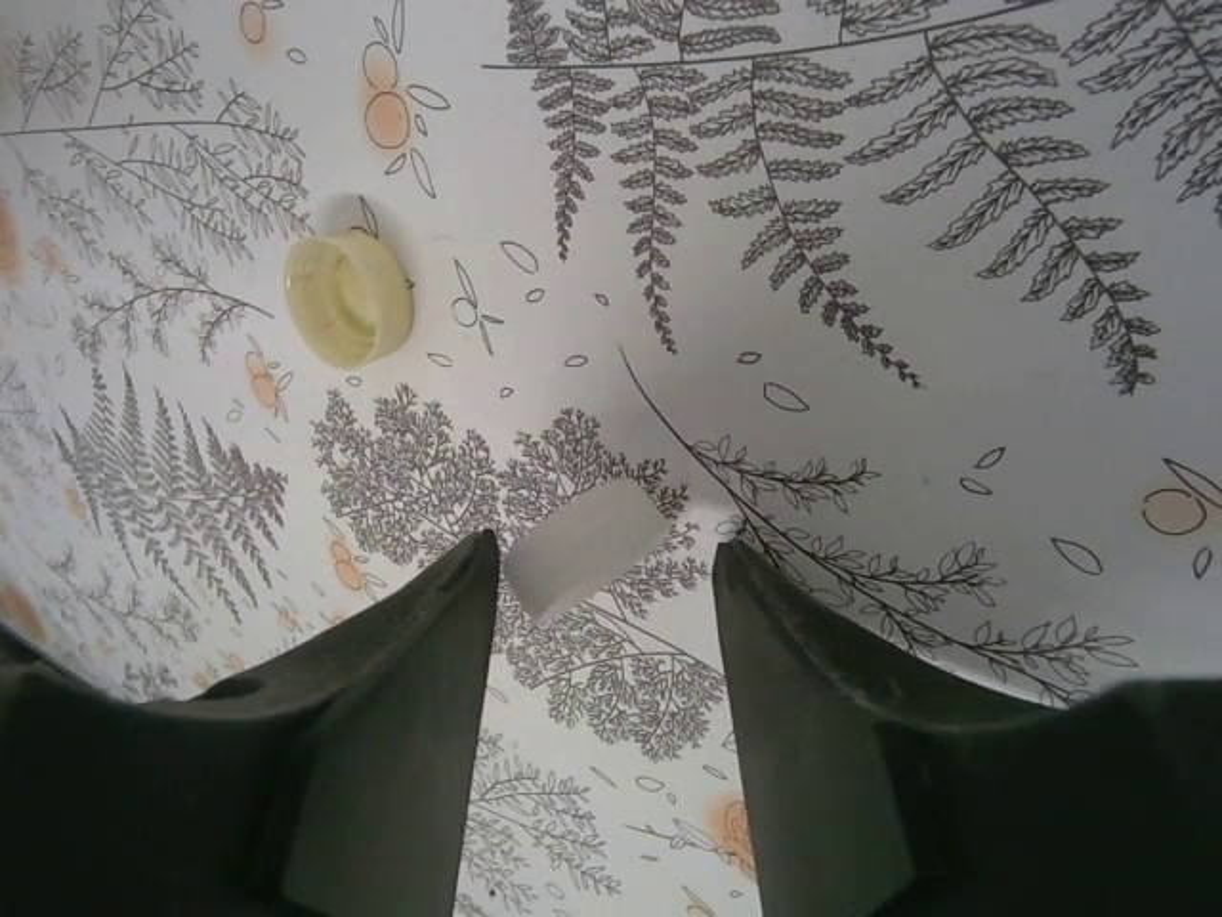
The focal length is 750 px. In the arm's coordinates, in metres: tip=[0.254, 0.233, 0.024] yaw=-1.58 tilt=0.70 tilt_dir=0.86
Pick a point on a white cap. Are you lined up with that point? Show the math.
White cap: pixel (579, 549)
Spot straight below the gripper: (605, 552)
Gap right in the picture ≈ 0.001 m
Gap up in the picture ≈ 0.006 m
Picture right, in the arm's axes = (cos(yaw), sin(yaw)) = (cos(-1.58), sin(-1.58)) = (-0.009, -1.000)
Picture up, in the arm's axes = (-sin(yaw), cos(yaw)) = (1.000, -0.009)
Move = gap right × picture right + gap up × picture up = 0.001 × (-0.009, -1.000) + 0.006 × (1.000, -0.009) = (0.006, -0.001) m
New position = tip + move = (0.254, 0.233) + (0.006, -0.001) = (0.260, 0.232) m
Length of the move = √(0.006² + (-0.001)²) = 0.006 m
Lined up (within 0.02 m)? 0.006 < 0.02, so yes
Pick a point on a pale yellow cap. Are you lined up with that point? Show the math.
Pale yellow cap: pixel (348, 300)
Spot straight below the gripper: (605, 552)
Gap right in the picture ≈ -0.081 m
Gap up in the picture ≈ 0.037 m
Picture right, in the arm's axes = (cos(yaw), sin(yaw)) = (cos(-1.58), sin(-1.58)) = (-0.009, -1.000)
Picture up, in the arm's axes = (-sin(yaw), cos(yaw)) = (1.000, -0.009)
Move = gap right × picture right + gap up × picture up = -0.081 × (-0.009, -1.000) + 0.037 × (1.000, -0.009) = (0.038, 0.081) m
New position = tip + move = (0.254, 0.233) + (0.038, 0.081) = (0.292, 0.314) m
Length of the move = √(0.038² + 0.081²) = 0.089 m
Lined up (within 0.02 m)? 0.089 ≥ 0.02, so no
